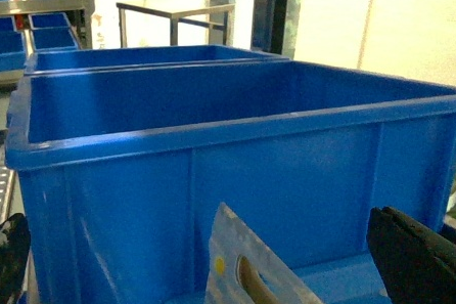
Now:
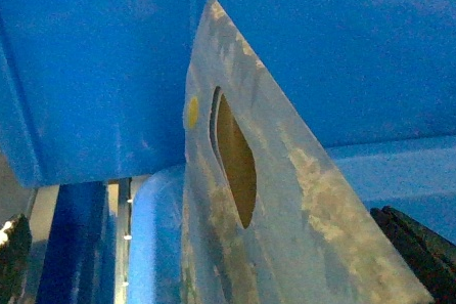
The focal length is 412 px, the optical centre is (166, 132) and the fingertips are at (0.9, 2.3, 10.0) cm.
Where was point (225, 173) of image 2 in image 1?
[251, 298]
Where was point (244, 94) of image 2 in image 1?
[262, 261]
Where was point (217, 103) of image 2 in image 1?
[238, 262]
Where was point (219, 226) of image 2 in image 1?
out of view
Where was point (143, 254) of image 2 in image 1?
out of view
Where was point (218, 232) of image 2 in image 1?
out of view
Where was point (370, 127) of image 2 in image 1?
[299, 256]
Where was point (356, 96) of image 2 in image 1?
[288, 238]
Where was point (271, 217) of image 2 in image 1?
out of view
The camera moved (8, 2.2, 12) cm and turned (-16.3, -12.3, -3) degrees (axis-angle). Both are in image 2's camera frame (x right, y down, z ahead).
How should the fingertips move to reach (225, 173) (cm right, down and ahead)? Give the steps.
In image 1: (251, 298)
Lens distortion: small
Corrected for the turn = (251, 298) rotated by (16.3, 12.3, 3) degrees = (333, 185)
Parallax in x = 333 − 225 = 108 px
Pixels from centre = 333 − 166 = 167 px
Depth = (focal length × move right − pixels from centre × move ahead) ÷ parallax = (412 × 8 − 167 × 12) ÷ 108 = (3296 − 2004) ÷ 108 = 1292 ÷ 108 = 12.0 cm
Right of the camera = (x − centre x) × depth ÷ focal length = (225 − 166) × 12.0 ÷ 412 = 1.7 cm
Down from the camera = (y − centre y) × depth ÷ focal length = (173 − 132) × 12.0 ÷ 412 = 1.2 cm
From the fingertips = (right, down, depth) − fingertips = (1.7, 1.2, 12.0) − (0.9, 2.3, 10.0) = (0.8, -1.1, 2.0) cm
Is that point where the fingertips would close? no
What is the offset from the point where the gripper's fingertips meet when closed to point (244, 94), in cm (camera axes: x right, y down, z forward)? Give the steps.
In image 1: (262, 261)
Lens distortion: small
Corrected for the turn = (262, 261) rotated by (16.3, 12.3, 3) degrees = (350, 151)
Parallax in x = 350 − 244 = 106 px
Pixels from centre = 350 − 166 = 184 px
Depth = (focal length × move right − pixels from centre × move ahead) ÷ parallax = (412 × 8 − 184 × 12) ÷ 106 = (3296 − 2208) ÷ 106 = 1088 ÷ 106 = 10.3 cm
Right of the camera = (x − centre x) × depth ÷ focal length = (244 − 166) × 10.3 ÷ 412 = 2.0 cm
Down from the camera = (y − centre y) × depth ÷ focal length = (94 − 132) × 10.3 ÷ 412 = -1.0 cm
From the fingertips = (right, down, depth) − fingertips = (2.0, -1.0, 10.3) − (0.9, 2.3, 10.0) = (1.1, -3.3, 0.3) cm
Is that point where the fingertips would close? no
